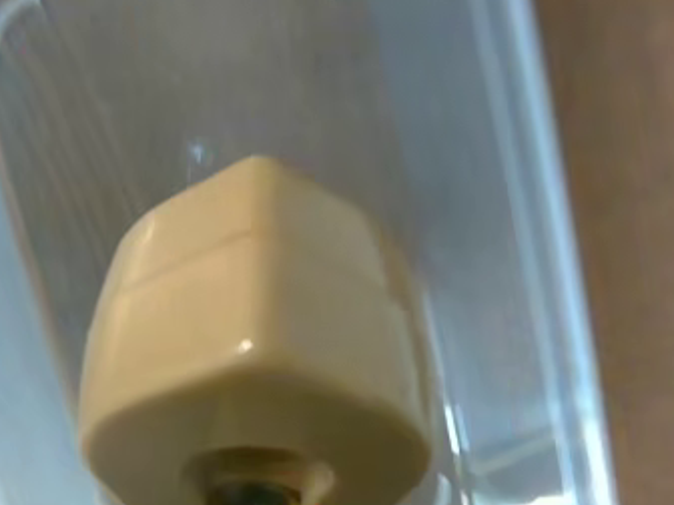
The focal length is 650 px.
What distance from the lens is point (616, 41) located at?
31.3 centimetres

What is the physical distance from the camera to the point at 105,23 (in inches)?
10.26

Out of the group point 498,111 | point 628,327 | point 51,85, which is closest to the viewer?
point 51,85

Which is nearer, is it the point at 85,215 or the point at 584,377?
the point at 85,215

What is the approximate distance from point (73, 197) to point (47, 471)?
0.12 metres

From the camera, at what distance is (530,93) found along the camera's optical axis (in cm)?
30.5

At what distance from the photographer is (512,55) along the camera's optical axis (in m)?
0.30

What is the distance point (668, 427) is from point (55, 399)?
287 millimetres

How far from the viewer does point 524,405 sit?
31.3cm

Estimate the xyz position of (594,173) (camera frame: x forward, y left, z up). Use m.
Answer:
(0.315, -0.115, 0.035)

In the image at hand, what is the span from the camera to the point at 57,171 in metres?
0.26

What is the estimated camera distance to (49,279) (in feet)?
0.85

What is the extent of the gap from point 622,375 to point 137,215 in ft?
0.78

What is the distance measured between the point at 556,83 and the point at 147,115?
18.0 centimetres

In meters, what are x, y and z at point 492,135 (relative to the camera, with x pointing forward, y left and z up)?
(0.302, -0.067, 0.051)

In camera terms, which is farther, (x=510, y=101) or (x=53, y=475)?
(x=510, y=101)

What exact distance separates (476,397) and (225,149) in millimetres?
160

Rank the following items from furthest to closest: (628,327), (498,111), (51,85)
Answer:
(628,327) > (498,111) > (51,85)

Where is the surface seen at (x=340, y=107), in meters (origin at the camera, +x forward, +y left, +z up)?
(0.285, 0.000, 0.062)

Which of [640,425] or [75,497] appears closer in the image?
[75,497]

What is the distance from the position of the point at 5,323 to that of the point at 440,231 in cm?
19.3

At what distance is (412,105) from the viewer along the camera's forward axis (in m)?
0.29

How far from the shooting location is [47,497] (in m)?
0.27
